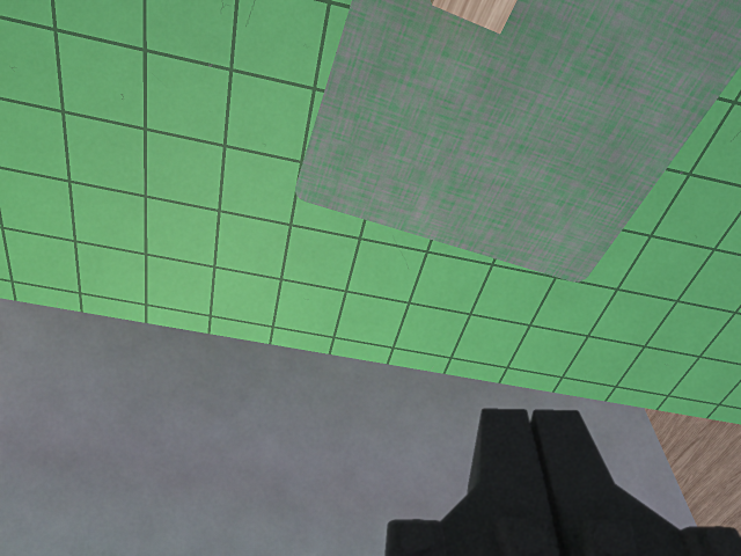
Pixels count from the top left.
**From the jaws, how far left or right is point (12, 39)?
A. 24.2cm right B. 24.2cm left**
B

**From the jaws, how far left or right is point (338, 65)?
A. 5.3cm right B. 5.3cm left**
B

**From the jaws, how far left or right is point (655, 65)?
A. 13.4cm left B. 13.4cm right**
B

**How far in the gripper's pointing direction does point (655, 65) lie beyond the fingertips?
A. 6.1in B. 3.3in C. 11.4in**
C

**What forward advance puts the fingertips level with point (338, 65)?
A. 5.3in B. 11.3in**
B

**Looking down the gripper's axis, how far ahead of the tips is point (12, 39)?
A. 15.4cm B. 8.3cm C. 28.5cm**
C

